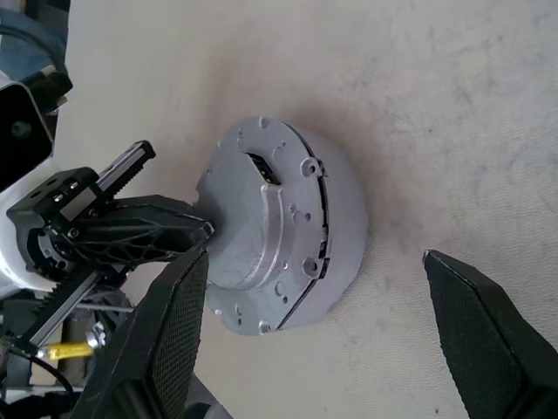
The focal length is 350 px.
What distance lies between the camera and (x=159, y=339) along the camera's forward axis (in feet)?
0.21

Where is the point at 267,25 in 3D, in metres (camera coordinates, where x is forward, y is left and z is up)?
(0.209, 0.005, 0.109)

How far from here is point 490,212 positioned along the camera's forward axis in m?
0.12

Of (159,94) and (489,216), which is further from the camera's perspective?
(159,94)

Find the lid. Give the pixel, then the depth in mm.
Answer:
(262, 236), 129 mm

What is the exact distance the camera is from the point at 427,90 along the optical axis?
136 mm

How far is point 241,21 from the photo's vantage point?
22.7 cm

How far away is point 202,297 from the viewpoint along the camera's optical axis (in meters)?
0.09

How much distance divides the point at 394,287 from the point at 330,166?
5.7 cm

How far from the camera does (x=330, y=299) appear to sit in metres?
0.14

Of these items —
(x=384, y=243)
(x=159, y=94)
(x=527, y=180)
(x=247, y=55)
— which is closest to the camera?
(x=527, y=180)

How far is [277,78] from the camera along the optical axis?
200 millimetres

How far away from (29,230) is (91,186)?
0.03 m

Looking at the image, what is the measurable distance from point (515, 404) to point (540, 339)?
0.01m

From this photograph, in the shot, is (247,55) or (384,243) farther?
(247,55)

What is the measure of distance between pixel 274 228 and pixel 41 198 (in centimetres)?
10.5

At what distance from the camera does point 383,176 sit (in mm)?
148

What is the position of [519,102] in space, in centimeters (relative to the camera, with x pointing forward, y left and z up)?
(11.3, -8.1, 3.4)
